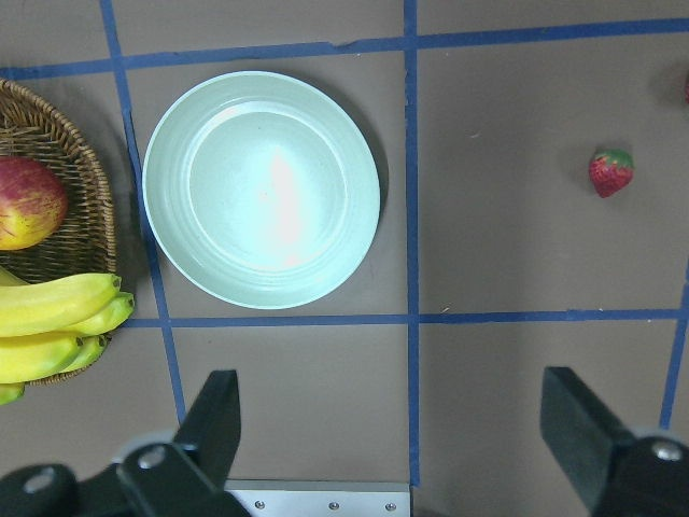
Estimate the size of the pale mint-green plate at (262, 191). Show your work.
Physical size ≈ 19.5 cm
Edge pixels: (261, 72), (261, 308)
Size in pixels = 308 - 72 = 236 px
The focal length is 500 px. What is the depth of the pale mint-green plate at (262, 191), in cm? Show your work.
Distance from the camera = focal length × physical size / size in pixels = 500 × 19.5 / 236 = 41.3 cm
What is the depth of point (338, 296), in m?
0.464
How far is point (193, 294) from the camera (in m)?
0.474
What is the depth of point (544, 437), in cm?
14.3
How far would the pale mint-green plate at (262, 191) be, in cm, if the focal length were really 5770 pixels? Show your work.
Distance from the camera = focal length × physical size / size in pixels = 5770 × 19.5 / 236 = 476.8 cm
